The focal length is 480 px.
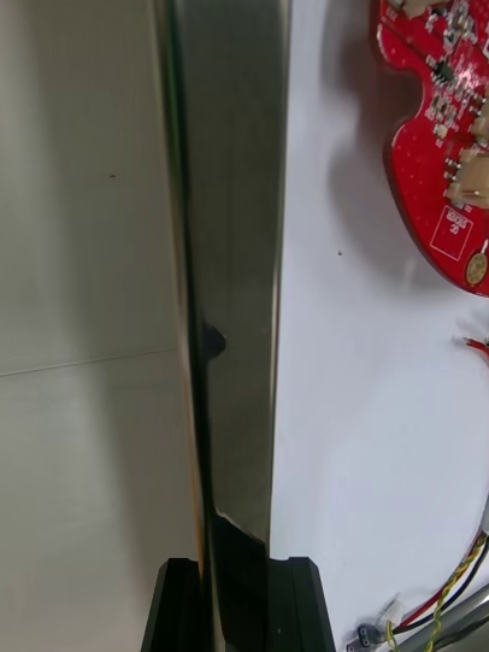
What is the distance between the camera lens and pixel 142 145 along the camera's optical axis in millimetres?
98

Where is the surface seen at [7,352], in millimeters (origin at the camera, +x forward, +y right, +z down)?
(108, -54, 6)

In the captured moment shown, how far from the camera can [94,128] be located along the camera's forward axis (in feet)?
0.307

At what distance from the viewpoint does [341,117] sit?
4.44 inches

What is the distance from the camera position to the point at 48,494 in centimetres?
13.2

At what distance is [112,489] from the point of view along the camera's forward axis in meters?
0.140

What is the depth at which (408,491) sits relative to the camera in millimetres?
201

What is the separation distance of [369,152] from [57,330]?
0.087 metres

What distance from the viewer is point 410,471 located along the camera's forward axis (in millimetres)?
194

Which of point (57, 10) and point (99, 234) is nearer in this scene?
point (57, 10)

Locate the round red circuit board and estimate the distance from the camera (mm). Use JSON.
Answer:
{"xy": [457, 136], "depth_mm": 123}

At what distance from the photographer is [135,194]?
0.102 meters

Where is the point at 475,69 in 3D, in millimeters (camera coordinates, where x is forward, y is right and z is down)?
(117, 56, -62)

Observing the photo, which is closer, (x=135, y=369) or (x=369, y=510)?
(x=135, y=369)

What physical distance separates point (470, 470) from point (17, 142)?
21.4cm

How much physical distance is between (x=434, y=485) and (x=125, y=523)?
0.441 ft

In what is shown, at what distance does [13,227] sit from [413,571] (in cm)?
24.6

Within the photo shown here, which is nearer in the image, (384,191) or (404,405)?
(384,191)
